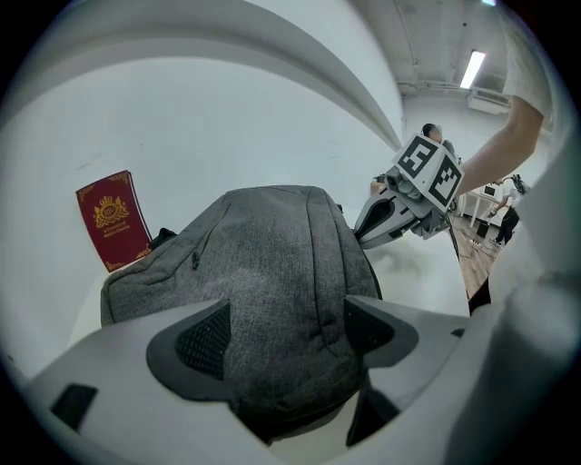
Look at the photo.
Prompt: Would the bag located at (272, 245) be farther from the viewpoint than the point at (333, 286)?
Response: Yes.

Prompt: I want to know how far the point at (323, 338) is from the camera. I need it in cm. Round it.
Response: Roughly 9 centimetres.

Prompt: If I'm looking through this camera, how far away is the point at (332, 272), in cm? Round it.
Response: Roughly 14 centimetres.

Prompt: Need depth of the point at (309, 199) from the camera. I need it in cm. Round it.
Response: Roughly 28 centimetres.

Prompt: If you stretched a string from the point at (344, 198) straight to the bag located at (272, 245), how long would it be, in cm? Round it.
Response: Roughly 104 centimetres.

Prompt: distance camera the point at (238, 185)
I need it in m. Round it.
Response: Roughly 0.45 metres.

